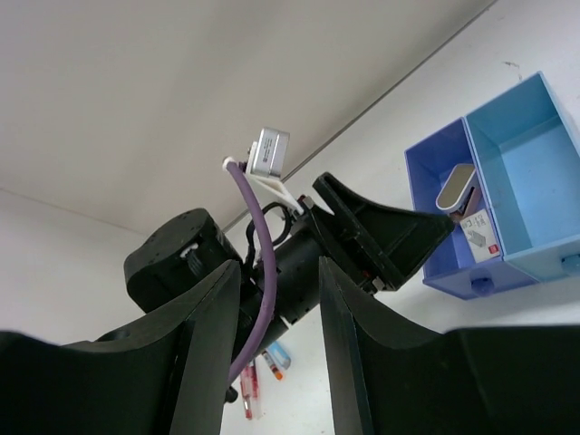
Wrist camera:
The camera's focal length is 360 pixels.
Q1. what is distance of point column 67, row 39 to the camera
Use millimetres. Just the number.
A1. 556

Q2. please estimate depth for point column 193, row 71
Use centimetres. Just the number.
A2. 60.0

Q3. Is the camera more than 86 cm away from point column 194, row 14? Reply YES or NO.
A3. NO

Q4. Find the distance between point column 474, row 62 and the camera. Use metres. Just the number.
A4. 0.478

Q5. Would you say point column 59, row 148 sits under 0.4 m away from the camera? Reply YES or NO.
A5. NO

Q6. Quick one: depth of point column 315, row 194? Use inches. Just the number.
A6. 26.5

